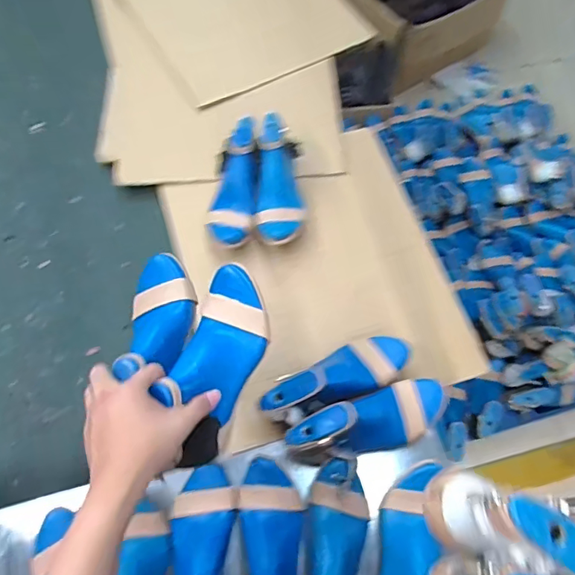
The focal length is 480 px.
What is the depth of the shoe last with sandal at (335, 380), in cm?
72.1
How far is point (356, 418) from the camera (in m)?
0.662
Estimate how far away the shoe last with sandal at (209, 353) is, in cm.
54.5
